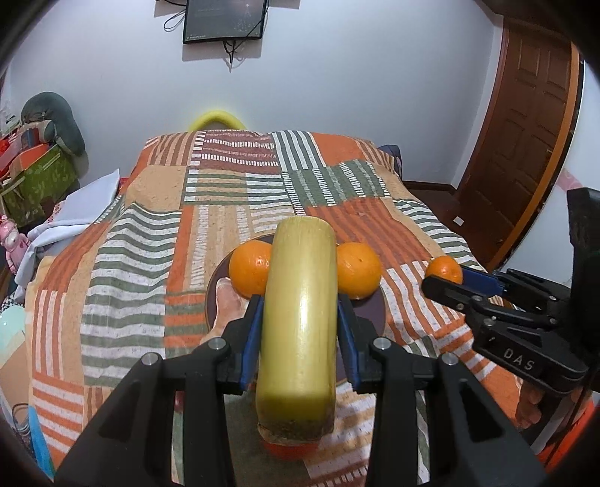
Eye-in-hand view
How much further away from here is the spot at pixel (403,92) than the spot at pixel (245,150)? 0.686 metres behind.
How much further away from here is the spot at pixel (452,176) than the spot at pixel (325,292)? 1.751 metres behind.
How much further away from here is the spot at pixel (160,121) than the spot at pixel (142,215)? 0.671 metres behind.
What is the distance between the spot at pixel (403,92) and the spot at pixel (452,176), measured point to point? Approximately 1.106 metres.
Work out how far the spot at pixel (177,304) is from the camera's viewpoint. It's about 0.216 metres away.
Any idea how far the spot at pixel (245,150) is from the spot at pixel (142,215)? 0.292 metres or so.
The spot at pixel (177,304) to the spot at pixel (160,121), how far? I'd say 1.236 metres.
